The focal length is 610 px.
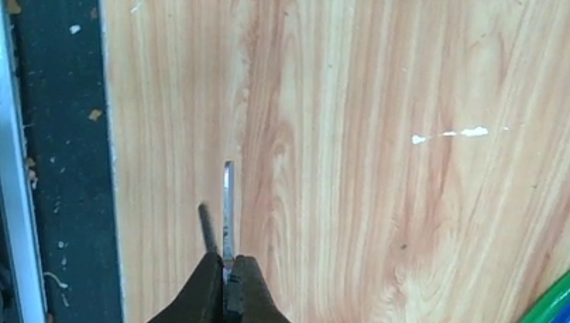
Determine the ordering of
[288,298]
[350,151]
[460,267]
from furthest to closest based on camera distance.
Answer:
[460,267] > [288,298] > [350,151]

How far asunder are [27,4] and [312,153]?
0.448 ft

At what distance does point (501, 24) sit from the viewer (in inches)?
11.26

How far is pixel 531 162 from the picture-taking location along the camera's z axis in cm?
33.3

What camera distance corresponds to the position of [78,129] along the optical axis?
0.263 metres

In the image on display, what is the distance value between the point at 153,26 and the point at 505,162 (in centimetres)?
19.9

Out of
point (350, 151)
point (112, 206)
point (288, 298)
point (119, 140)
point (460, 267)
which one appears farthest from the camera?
point (460, 267)

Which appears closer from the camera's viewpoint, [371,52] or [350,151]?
[371,52]

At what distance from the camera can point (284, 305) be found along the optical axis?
0.323 metres

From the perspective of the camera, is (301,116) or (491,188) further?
(491,188)

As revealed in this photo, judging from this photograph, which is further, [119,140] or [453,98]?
[453,98]

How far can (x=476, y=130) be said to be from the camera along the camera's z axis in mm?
310

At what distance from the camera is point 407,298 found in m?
0.352

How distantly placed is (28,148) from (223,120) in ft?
0.282

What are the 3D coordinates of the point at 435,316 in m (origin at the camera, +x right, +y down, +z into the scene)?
(0.091, 0.094, 0.368)

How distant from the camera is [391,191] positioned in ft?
1.018

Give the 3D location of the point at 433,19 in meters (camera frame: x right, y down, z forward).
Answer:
(0.065, -0.062, 0.273)

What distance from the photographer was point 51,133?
26.0cm

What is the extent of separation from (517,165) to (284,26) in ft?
0.522

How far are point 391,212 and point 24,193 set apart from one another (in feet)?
0.585

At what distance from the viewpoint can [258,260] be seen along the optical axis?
0.995ft

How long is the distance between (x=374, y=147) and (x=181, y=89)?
0.099 metres

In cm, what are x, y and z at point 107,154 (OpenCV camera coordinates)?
(-8.0, -0.3, 27.2)
